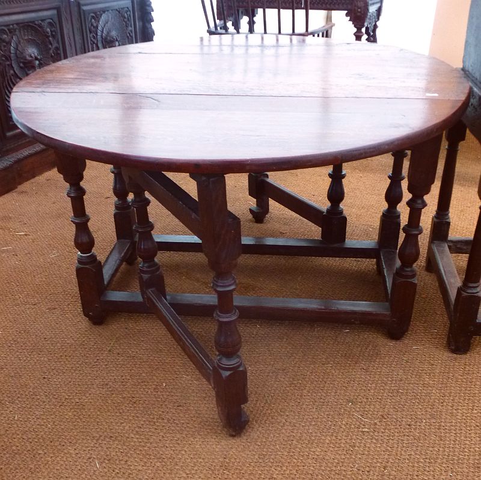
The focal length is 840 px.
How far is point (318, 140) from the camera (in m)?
1.963
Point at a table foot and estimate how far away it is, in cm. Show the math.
Position in the image: (231, 397)
Edge pixels: (217, 360), (235, 434)
Apparent span = √((235 − 217)² + (434 − 360)²) = 76 px
Actual span ≈ 20.7 cm
Distance from the camera = focal length × actual span ÷ apparent span = 840 × 20.7 ÷ 76 = 228.8 cm
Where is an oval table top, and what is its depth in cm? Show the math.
Position in the image: (238, 103)
Edge pixels: (14, 110), (465, 99)
Apparent span = √((465 − 14)² + (110 − 99)²) = 451 px
Actual span ≈ 120.0 cm
Distance from the camera = focal length × actual span ÷ apparent span = 840 × 120.0 ÷ 451 = 223.5 cm
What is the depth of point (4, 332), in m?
2.755
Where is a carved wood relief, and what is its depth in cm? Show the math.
Position in the image: (110, 29)
Edge pixels: (88, 38), (131, 20)
Apparent span = √((131 − 88)² + (38 − 20)²) = 47 px
Actual span ≈ 25.7 cm
Distance from the camera = focal length × actual span ÷ apparent span = 840 × 25.7 ÷ 47 = 459.3 cm
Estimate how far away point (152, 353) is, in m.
2.639
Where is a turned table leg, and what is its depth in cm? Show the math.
Position in the image: (223, 286)
Edge pixels: (212, 175), (235, 432)
Apparent span = √((235 − 212)² + (432 − 175)²) = 258 px
Actual span ≈ 67.1 cm
Distance from the camera = focal length × actual span ÷ apparent span = 840 × 67.1 ÷ 258 = 218.5 cm
